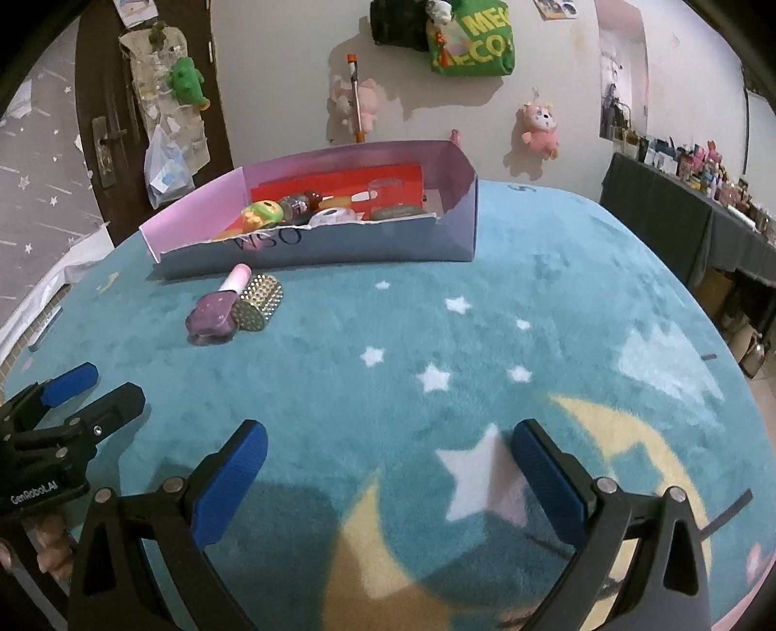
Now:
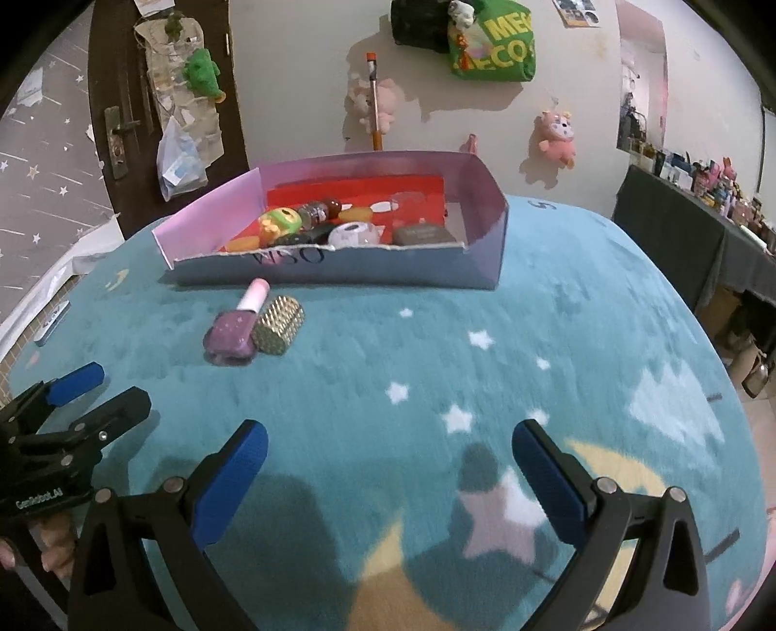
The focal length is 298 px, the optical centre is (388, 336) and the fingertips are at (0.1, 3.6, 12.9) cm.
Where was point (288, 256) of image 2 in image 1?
[267, 239]
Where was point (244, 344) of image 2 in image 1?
[224, 321]
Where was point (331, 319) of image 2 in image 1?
[310, 295]
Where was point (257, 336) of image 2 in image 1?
[237, 313]
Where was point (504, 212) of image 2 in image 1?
[474, 182]
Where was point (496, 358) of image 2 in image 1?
[474, 321]
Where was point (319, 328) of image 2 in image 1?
[298, 304]
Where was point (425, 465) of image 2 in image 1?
[402, 424]
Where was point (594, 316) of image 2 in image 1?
[576, 282]
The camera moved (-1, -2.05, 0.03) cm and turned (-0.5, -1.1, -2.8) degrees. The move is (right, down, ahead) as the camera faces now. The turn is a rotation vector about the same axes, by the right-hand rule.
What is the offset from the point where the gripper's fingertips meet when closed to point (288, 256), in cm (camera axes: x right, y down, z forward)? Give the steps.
Match in image 1: (267, 239)
Lens distortion: too large to triangulate
Estimated depth ≈ 20.5 cm
Right of the camera ≈ -7.4 cm
Down from the camera ≈ -5.9 cm
Offset = (right, down, depth) - fingertips = (-7.4, -5.9, 20.5) - (0.1, 3.6, 12.9) = (-7.5, -9.5, 7.6) cm
Between the fingers? no
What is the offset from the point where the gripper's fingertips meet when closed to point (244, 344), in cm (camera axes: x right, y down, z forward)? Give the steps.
Match in image 1: (224, 321)
Lens distortion: too large to triangulate
Estimated depth ≈ 16.8 cm
Right of the camera ≈ -8.9 cm
Down from the camera ≈ 0.5 cm
Offset = (right, down, depth) - fingertips = (-8.9, 0.5, 16.8) - (0.1, 3.6, 12.9) = (-9.0, -3.1, 3.9) cm
Between the fingers? no
